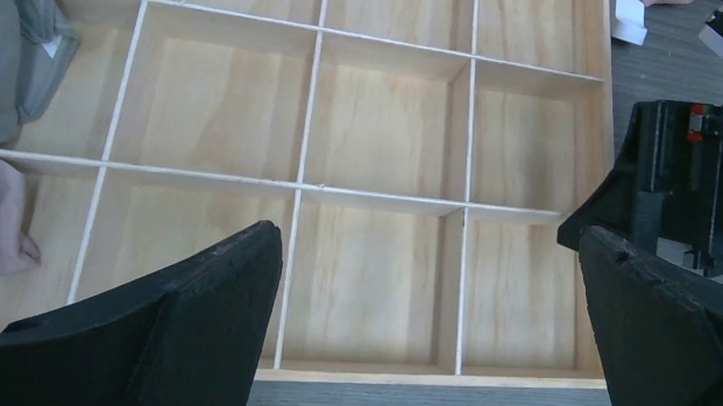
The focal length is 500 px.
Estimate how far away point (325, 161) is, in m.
0.362
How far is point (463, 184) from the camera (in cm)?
35.1
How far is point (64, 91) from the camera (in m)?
0.326
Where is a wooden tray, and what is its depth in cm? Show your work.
Pixel: (340, 83)
Edges: (39, 121), (610, 139)
Apparent size = √((610 - 39)² + (139 - 121)²) = 571 px
True size ≈ 39.3 cm
Depth = focal length × true size / apparent size = 500 × 39.3 / 571 = 34.4 cm
